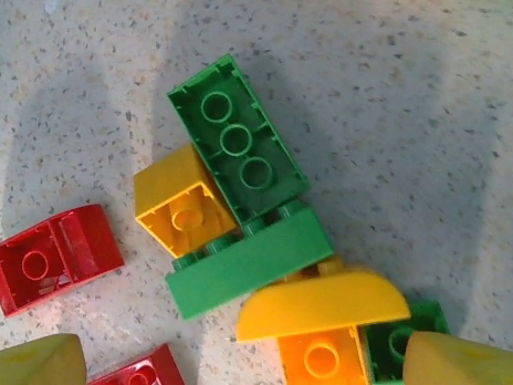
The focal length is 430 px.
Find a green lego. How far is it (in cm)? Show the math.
Position in the image: (255, 173)
Edges: (196, 75), (275, 206)
Span in the image = sqrt((275 - 196)^2 + (206 - 75)^2) = 153 px
True span: about 6.4 cm
Depth = focal length * true span / span in the image = 430 * 6.4 / 153 = 18.0 cm
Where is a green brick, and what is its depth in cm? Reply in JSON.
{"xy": [386, 339], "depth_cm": 16.5}
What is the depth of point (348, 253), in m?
0.186
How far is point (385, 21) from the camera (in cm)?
18.7
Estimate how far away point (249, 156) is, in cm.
17.8
